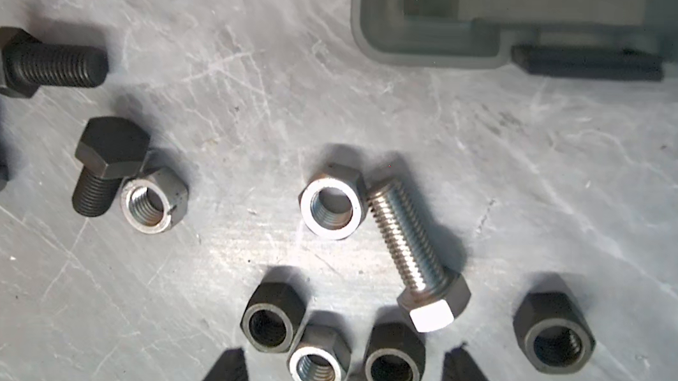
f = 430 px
Scanning the image from left to right, is the black nut at (555, 338) passed before the silver nut at (330, 200)?
No

Should someone push the black nut at (555, 338) rightward, as the camera sees it, to bring it within the gripper's reach?
No

A curtain is raised over the photo from its bottom edge. Which of the black nut at (555, 338) or the silver nut at (330, 200) gets covered first?
The black nut

